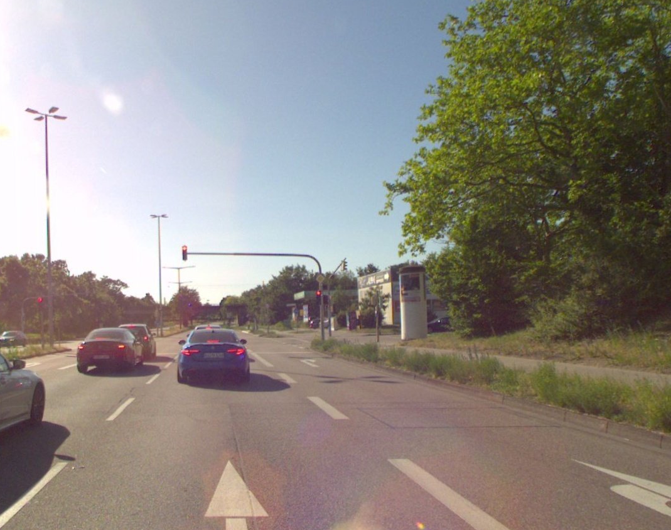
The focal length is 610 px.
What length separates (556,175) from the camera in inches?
1031

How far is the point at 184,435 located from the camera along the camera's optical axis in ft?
25.8

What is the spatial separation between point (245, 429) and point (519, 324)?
1952 centimetres

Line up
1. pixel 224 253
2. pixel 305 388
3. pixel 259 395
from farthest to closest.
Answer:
pixel 224 253 → pixel 305 388 → pixel 259 395

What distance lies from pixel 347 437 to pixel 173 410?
3633 mm

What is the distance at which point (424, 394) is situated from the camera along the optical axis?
44.3 ft

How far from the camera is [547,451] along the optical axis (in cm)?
767

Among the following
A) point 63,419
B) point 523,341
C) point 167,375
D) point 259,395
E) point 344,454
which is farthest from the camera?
point 523,341

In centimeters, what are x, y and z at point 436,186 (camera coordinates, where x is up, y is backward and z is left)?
(264, -2306, -321)

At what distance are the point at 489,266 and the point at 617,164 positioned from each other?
17.8 feet

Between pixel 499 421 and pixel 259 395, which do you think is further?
pixel 259 395

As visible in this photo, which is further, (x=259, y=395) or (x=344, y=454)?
(x=259, y=395)

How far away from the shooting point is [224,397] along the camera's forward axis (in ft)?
40.4

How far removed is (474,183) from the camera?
25.1m

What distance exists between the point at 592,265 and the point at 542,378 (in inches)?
399

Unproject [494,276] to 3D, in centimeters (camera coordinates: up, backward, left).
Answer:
(-57, -2581, -585)

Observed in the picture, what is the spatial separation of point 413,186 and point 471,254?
443cm

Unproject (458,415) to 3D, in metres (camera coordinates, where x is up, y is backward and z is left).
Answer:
(-2.46, -10.45, -1.89)

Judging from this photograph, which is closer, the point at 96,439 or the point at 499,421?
the point at 96,439

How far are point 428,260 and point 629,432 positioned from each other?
21323 mm

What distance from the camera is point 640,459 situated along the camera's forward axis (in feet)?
24.3

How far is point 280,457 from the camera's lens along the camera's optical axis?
6.79m

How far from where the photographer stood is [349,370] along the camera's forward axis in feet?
65.1
